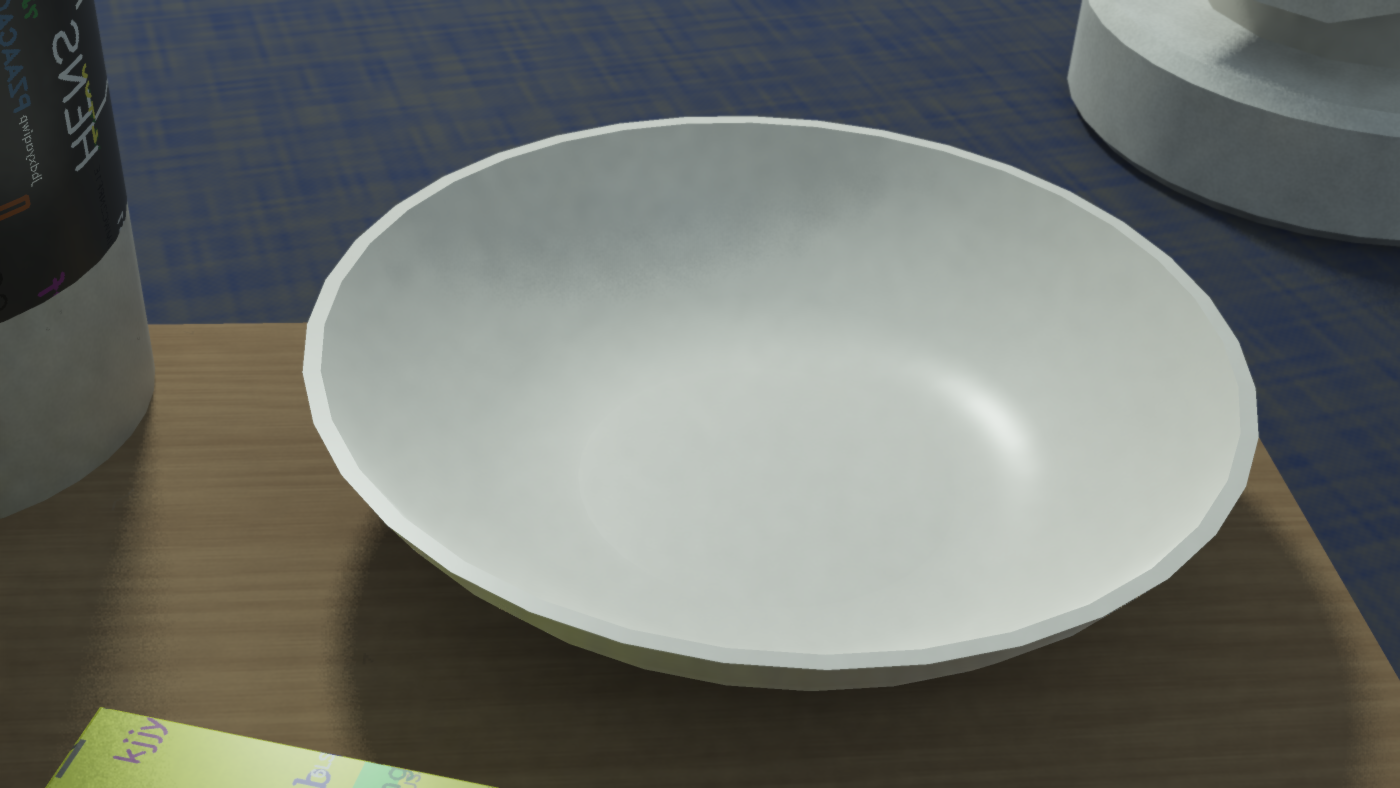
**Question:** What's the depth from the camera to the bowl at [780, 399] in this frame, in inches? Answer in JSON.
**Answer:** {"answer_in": 13.8}

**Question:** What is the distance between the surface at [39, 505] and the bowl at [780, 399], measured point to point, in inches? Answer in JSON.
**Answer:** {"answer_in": 5.6}

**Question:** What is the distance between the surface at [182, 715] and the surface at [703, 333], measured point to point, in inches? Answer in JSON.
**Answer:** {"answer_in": 5.4}

